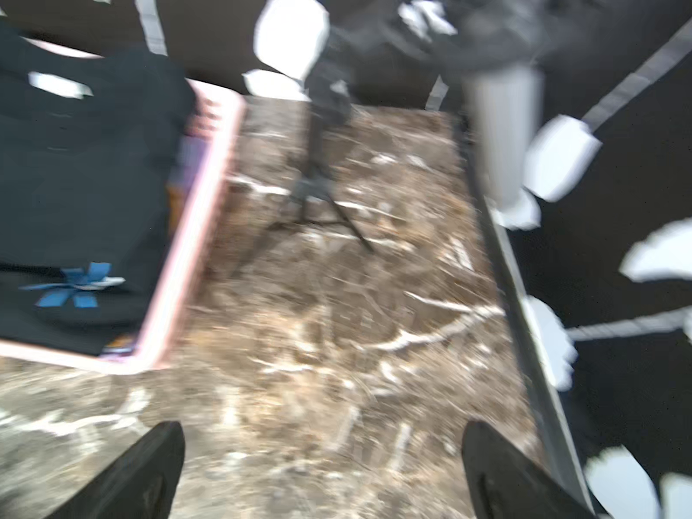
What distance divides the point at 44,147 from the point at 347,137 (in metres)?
0.324

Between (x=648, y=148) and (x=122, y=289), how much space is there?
0.483 m

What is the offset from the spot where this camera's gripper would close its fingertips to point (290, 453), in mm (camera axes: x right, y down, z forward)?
(-41, 108, 158)

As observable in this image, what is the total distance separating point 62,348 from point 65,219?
0.323 ft

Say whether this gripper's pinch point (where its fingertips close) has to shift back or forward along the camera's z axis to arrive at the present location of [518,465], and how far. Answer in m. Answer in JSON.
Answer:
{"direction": "back", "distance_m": 0.020}

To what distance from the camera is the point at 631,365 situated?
1.043 feet

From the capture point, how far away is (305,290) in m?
0.312

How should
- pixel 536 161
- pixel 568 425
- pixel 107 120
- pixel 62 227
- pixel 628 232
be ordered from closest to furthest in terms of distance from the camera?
pixel 62 227, pixel 107 120, pixel 628 232, pixel 568 425, pixel 536 161

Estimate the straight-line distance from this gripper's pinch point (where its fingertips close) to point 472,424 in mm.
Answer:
47

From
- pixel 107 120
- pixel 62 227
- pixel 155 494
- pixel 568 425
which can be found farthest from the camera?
pixel 568 425

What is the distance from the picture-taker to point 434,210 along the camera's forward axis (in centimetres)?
39.5

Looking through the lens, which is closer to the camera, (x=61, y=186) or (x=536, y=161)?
(x=61, y=186)

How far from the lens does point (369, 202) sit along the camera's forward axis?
0.376 m

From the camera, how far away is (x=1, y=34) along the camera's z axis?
9.23 inches

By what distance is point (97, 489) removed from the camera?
0.059 meters

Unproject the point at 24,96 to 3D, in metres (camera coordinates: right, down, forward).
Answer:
(-0.286, -0.136, 0.234)

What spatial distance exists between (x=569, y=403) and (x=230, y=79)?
0.568 m

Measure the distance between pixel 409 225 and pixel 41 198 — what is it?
14.31 inches

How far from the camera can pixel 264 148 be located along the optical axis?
370 mm

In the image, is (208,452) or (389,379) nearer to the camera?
(208,452)

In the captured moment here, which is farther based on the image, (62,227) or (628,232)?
(628,232)

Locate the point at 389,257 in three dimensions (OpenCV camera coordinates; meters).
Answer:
(0.049, -0.001, 0.352)

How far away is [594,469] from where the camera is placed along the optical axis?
0.341 metres

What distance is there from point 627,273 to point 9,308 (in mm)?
533

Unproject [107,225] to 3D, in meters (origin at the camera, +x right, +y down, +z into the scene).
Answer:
(-0.194, -0.026, 0.218)

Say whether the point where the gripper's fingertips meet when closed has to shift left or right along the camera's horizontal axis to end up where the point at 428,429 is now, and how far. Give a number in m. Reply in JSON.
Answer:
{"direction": "right", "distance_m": 0.088}

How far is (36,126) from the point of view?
0.761ft
